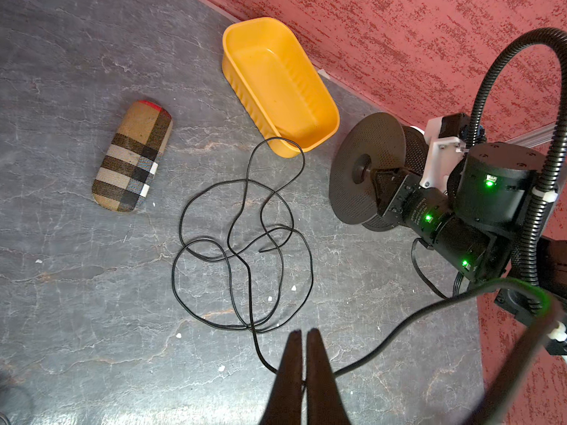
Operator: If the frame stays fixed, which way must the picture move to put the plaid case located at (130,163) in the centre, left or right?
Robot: right
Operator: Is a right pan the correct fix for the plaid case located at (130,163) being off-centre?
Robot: no
